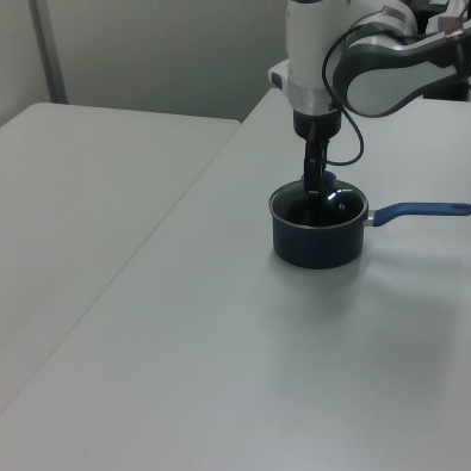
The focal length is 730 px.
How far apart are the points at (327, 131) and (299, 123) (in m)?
0.044
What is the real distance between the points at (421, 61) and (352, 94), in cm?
9.3
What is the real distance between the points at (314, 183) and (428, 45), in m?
0.315
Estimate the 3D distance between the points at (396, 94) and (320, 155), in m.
0.229
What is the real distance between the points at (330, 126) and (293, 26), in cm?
17.8
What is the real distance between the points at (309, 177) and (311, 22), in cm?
25.1
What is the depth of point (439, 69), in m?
0.898
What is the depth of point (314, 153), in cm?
113.0
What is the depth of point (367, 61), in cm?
90.8
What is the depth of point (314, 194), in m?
1.188
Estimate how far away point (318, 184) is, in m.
1.144
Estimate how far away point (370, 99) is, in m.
0.929
